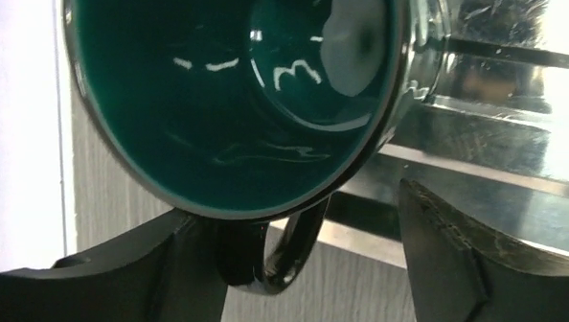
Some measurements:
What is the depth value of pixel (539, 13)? Looks like 13.0 cm.
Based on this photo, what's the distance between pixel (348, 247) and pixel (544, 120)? I'd say 9.0 cm.
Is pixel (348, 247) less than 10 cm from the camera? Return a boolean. False
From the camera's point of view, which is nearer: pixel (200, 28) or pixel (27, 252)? Pixel (200, 28).
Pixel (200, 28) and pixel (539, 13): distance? 11.4 cm
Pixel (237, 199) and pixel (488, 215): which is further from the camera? Farther: pixel (488, 215)
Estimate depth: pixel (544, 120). 13.7 cm or so.
